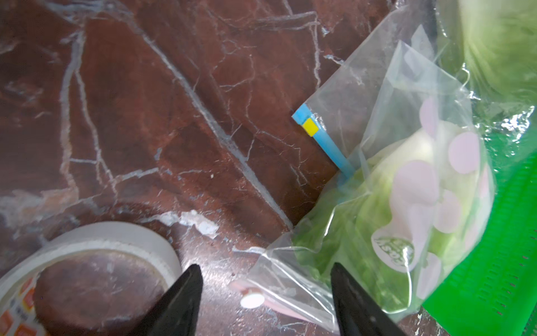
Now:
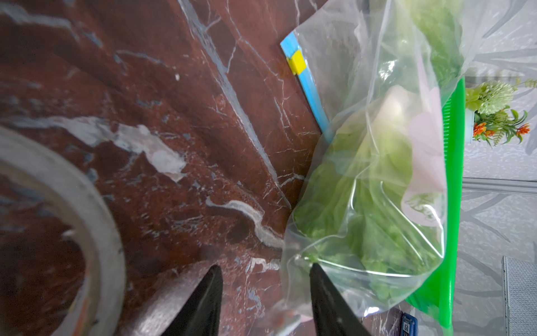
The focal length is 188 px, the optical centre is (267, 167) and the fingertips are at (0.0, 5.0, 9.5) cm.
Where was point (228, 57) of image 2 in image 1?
[248, 149]
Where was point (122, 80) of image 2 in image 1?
[182, 188]
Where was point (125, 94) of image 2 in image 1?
[183, 195]
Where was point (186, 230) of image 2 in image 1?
[220, 266]
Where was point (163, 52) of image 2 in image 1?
[203, 164]
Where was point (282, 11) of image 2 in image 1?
[299, 88]
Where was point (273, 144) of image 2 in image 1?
[289, 201]
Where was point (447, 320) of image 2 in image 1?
out of view
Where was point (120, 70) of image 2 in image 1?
[180, 183]
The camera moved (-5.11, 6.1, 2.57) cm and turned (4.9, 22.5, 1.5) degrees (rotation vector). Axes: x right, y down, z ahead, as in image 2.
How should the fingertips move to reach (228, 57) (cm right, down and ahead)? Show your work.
Same point in image 1: (248, 149)
Lens distortion: small
Without the rotation = (248, 149) rotated by (-4.9, -22.5, -1.5) degrees = (166, 166)
Disparity in y = 166 - 57 = 109 px
Pixels from centre = 166 - 167 = -1 px
Depth = (focal length · move down - pixels from centre · move ahead) / disparity = (188 · 6.1 - (-1) · 2.57) / 109 = (1146.8 - (-2.57)) / 109 = 1149.37 / 109 = 10.5 cm
Right of the camera ≈ -2.2 cm
Down from the camera ≈ -5.7 cm
From the fingertips = (right, down, depth) - fingertips = (-2.2, -5.7, 10.5) - (0.0, 5.0, 9.5) = (-2.2, -10.7, 1.0) cm
Between the fingers? no
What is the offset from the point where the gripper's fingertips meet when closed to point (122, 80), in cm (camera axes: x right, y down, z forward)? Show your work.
Same point in image 1: (182, 188)
Lens distortion: small
Without the rotation = (182, 188) rotated by (-4.9, -22.5, -1.5) degrees = (65, 219)
Disparity in y = 219 - 80 = 139 px
Pixels from centre = 219 - 167 = 52 px
Depth = (focal length · move down - pixels from centre · move ahead) / disparity = (188 · 6.1 - 52 · 2.57) / 139 = (1146.8 - 133.64) / 139 = 1013.16 / 139 = 7.3 cm
Right of the camera ≈ -5.7 cm
Down from the camera ≈ -3.2 cm
From the fingertips = (right, down, depth) - fingertips = (-5.7, -3.2, 7.3) - (0.0, 5.0, 9.5) = (-5.7, -8.2, -2.2) cm
Between the fingers? no
